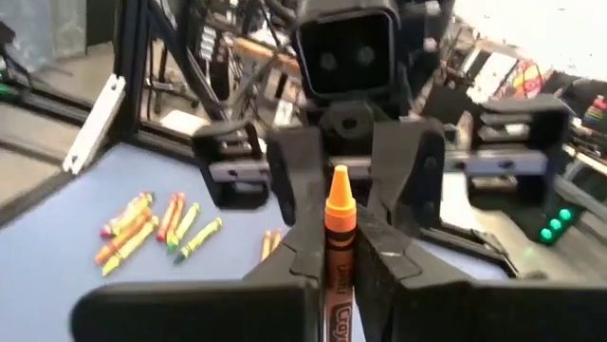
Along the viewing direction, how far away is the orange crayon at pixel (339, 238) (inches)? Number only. 3.4
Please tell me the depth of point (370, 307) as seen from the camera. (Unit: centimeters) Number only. 7.7
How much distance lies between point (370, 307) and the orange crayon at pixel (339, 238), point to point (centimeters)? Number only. 1.9
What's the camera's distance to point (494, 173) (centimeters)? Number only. 15.6
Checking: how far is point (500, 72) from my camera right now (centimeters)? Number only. 478.9
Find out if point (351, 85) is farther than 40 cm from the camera no
